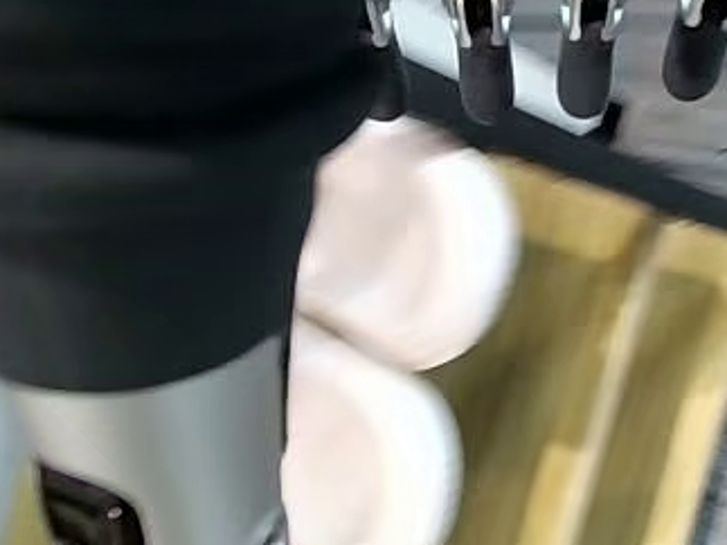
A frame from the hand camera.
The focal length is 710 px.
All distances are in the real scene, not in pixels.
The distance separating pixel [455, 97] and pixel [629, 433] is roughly 40.1cm.
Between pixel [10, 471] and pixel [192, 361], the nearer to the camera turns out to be pixel [192, 361].
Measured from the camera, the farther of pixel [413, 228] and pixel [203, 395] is pixel [413, 228].
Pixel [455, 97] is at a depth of 25.5cm.
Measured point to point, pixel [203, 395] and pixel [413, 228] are 21.9cm apart.
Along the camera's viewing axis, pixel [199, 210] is 5.0cm out.
